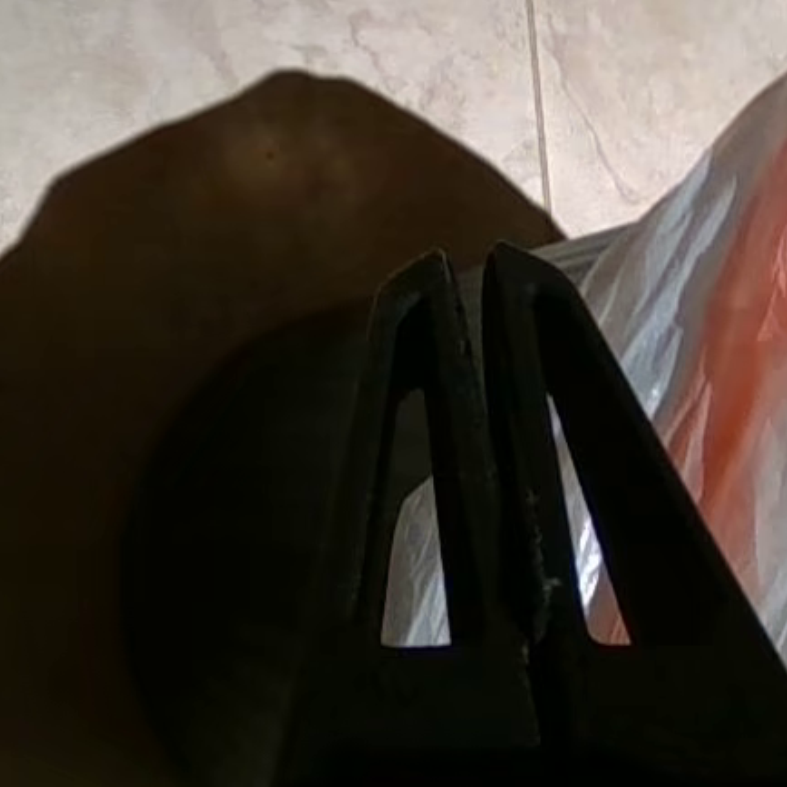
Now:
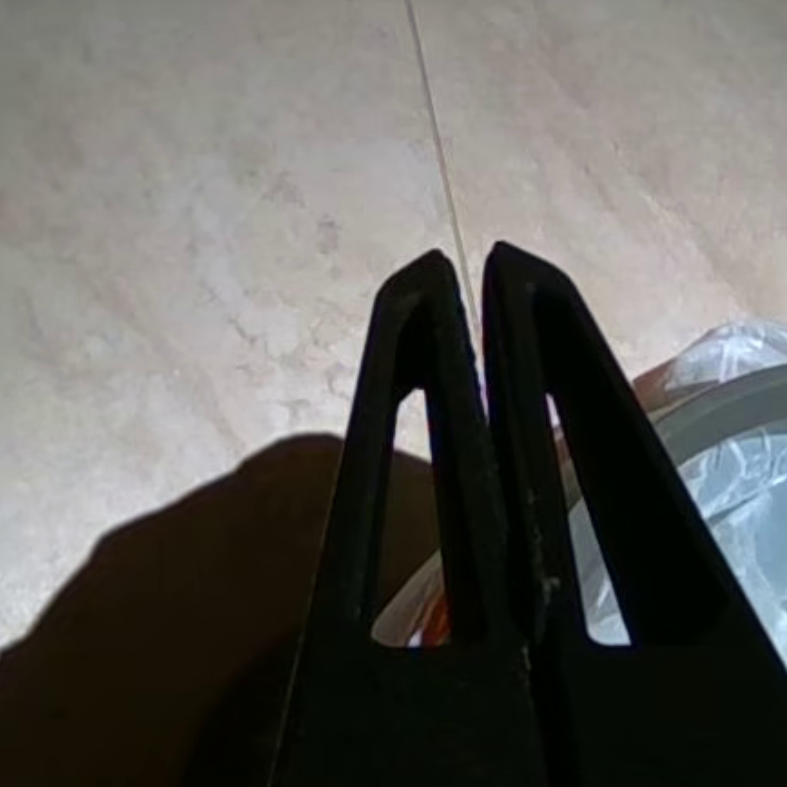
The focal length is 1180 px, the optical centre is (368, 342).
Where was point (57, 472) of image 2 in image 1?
[11, 89]
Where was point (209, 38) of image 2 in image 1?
out of view
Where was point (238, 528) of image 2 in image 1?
[230, 192]
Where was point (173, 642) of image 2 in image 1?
[142, 318]
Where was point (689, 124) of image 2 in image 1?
out of view
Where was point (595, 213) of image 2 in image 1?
out of view
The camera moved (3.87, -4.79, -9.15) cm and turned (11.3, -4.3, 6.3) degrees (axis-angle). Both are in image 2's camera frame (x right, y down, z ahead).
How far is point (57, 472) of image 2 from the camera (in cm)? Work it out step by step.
Same point in image 1: (11, 89)
Lens distortion: small
Without the rotation = (11, 89) rotated by (-11.3, 4.3, -6.3) degrees = (100, 362)
Parallax in y = 362 - 472 = -110 px
Pixels from centre = 362 - 342 = 20 px
Depth = (focal length * move down - pixels from centre * move ahead) / parallax = (1180 * (-4.79) - 20 * (-9.15)) / (-110) = (-5652.2 - (-183)) / (-110) = -5469.2 / (-110) = 49.7 cm
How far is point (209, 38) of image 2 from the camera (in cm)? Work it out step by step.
Same point in image 1: out of view, so can't triangulate
Depth by eye: about 58.1 cm
